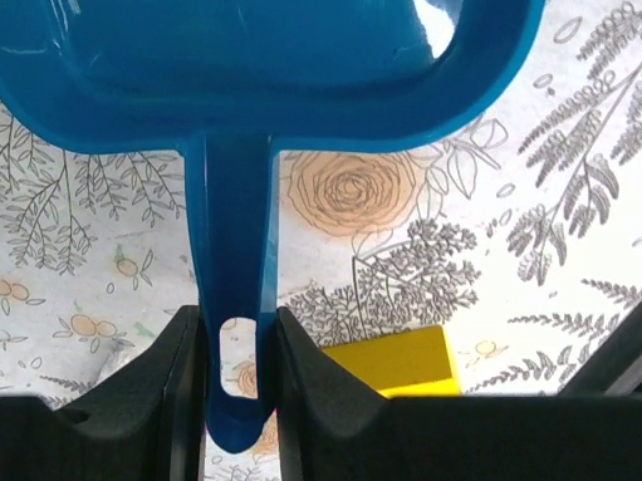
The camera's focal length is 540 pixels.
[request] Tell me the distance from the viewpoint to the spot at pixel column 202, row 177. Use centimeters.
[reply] 11.9 centimeters
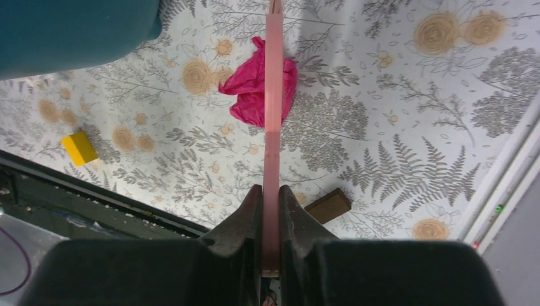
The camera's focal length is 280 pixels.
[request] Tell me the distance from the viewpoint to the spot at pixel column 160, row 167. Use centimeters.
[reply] 43.5 centimeters
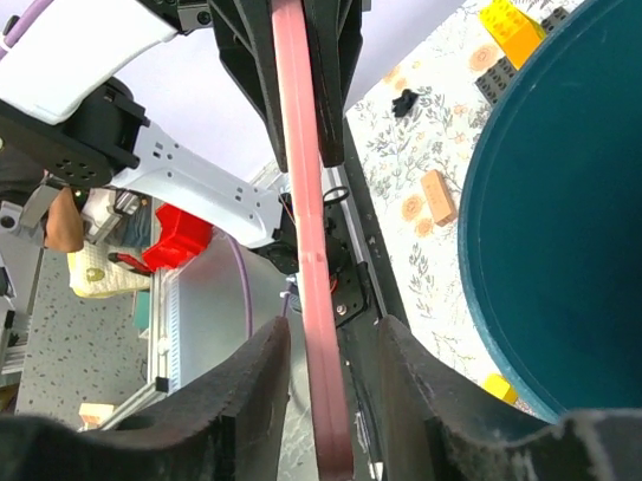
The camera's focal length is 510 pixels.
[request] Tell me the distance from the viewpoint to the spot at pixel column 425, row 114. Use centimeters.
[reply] 72.4 centimeters
